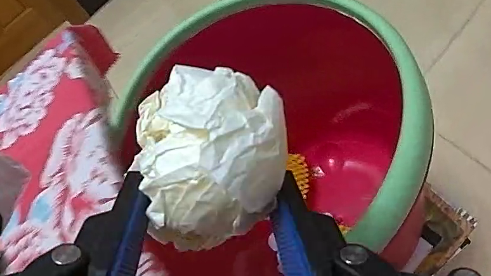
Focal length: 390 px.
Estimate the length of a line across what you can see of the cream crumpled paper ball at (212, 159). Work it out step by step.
True span: about 4.5 cm
Endpoints: (139, 151), (285, 168)
Span in the image = sqrt((285 - 139)^2 + (168 - 151)^2) = 147 px
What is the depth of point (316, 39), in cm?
30.7
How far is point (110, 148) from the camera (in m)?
0.28
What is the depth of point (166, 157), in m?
0.11
